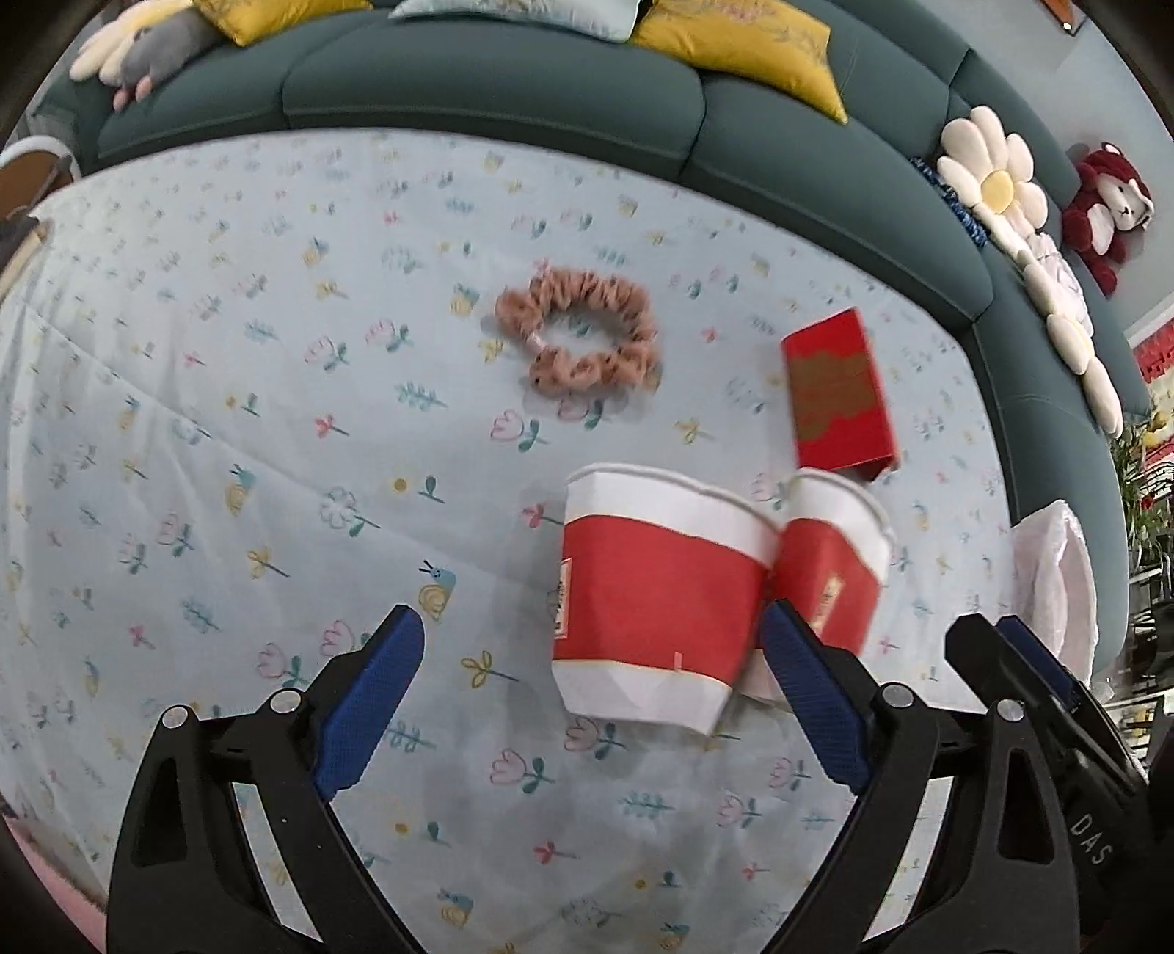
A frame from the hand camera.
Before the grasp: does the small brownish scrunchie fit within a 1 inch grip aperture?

No.

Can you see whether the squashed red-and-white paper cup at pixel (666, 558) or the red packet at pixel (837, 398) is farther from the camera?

The red packet.

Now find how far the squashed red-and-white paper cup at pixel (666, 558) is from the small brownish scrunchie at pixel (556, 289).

Approximately 5.4 inches.

